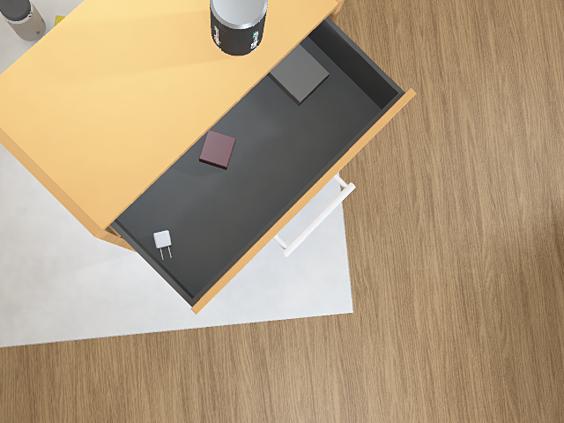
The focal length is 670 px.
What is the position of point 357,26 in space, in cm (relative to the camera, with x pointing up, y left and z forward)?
(60.0, -24.5, 217.0)

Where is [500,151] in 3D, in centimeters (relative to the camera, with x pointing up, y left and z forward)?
(19.6, -71.1, 216.7)

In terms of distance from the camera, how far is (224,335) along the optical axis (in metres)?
2.026

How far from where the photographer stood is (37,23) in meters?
1.325

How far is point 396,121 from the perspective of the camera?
214.7 centimetres

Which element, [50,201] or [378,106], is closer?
[378,106]

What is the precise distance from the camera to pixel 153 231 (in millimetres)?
1054

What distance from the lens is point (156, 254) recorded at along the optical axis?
41.38 inches

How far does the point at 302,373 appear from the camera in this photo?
203.5cm

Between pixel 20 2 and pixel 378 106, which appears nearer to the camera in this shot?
pixel 378 106

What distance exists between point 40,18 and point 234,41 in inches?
24.87

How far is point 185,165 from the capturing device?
1.070 metres

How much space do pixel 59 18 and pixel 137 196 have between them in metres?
0.625

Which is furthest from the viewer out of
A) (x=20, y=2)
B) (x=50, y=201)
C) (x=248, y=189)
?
(x=50, y=201)

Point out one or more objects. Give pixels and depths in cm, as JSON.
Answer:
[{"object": "block", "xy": [217, 149], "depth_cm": 105.1}, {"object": "plug", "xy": [163, 241], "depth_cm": 103.4}, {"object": "jar", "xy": [23, 18], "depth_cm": 127.4}, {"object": "can", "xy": [237, 25], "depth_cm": 84.3}]

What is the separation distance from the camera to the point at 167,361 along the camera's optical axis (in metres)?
2.003

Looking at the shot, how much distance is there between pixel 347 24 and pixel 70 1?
3.374 ft

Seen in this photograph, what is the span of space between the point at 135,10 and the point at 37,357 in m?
1.354
